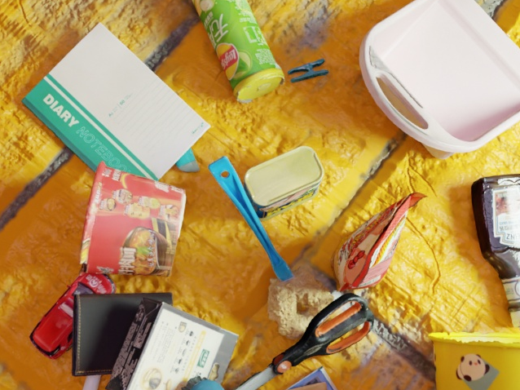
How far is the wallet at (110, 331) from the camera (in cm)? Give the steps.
Endpoints: (74, 303), (172, 303)
Real size ≈ 11.8 cm
Apparent size = 172 - 74 = 98 px
Focal length ≈ 750 px
Depth = focal length × real size / apparent size = 750 × 11.8 / 98 = 90.3 cm
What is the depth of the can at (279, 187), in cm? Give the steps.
Endpoints: (250, 198), (321, 163)
Real size ≈ 10.0 cm
Apparent size = √((321 - 250)² + (198 - 163)²) = 79 px
Depth = focal length × real size / apparent size = 750 × 10.0 / 79 = 94.9 cm
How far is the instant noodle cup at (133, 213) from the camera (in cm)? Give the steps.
Endpoints: (134, 174), (113, 274)
Real size ≈ 12.3 cm
Apparent size = √((134 - 113)² + (274 - 174)²) = 102 px
Depth = focal length × real size / apparent size = 750 × 12.3 / 102 = 90.4 cm
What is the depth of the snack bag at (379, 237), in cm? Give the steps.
Endpoints: (413, 192), (364, 288)
Real size ≈ 12.5 cm
Apparent size = √((413 - 364)² + (288 - 192)²) = 108 px
Depth = focal length × real size / apparent size = 750 × 12.5 / 108 = 86.8 cm
